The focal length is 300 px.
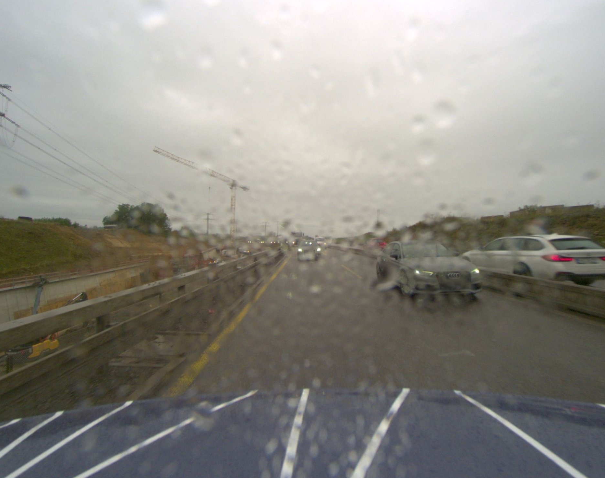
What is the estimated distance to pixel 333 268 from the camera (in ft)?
52.7

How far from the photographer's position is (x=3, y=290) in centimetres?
3731

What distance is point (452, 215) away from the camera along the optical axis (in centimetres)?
4166

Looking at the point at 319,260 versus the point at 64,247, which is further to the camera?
the point at 64,247

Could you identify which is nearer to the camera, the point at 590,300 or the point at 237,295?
the point at 590,300

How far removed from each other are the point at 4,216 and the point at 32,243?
41.2 ft

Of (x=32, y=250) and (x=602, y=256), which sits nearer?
(x=602, y=256)

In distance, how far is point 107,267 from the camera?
187ft

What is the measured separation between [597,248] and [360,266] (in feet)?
35.5

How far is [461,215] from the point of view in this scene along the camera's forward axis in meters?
46.6

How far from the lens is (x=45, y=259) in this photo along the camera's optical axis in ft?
166

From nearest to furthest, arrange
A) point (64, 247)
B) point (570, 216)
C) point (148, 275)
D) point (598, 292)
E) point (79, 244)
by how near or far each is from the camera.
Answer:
point (598, 292) → point (570, 216) → point (64, 247) → point (79, 244) → point (148, 275)

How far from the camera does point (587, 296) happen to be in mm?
6373

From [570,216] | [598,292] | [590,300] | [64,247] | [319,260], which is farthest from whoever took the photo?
[64,247]

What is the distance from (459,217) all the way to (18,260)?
6956 centimetres

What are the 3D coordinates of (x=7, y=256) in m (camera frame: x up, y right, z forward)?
(-2.58, -44.58, 45.44)

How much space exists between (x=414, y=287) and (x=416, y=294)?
21 centimetres

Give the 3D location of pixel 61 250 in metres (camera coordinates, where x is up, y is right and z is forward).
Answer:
(-2.12, -44.93, 56.02)

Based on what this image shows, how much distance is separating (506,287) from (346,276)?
238 inches

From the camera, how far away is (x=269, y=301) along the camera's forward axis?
26.2 ft

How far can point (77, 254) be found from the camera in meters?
57.5

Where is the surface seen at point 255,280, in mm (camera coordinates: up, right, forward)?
(-1626, -1826, 11519)

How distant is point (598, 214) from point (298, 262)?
22.4 meters
